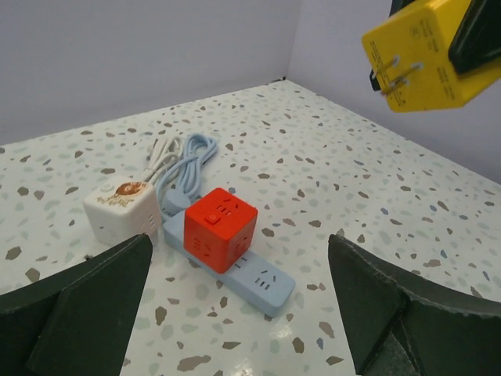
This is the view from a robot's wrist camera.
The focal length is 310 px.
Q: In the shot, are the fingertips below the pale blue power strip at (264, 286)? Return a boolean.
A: False.
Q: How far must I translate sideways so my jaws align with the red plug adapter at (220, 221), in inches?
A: Probably 1.1 inches left.
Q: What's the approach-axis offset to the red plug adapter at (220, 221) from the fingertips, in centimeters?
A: Roughly 10.5 centimeters.
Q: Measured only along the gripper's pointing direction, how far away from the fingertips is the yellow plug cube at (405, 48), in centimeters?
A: Approximately 9.9 centimeters.
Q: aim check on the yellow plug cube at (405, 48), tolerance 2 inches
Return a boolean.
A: False
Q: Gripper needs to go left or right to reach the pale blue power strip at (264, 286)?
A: Hmm, right.
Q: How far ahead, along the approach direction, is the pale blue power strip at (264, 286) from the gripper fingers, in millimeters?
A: 63 millimeters ahead.
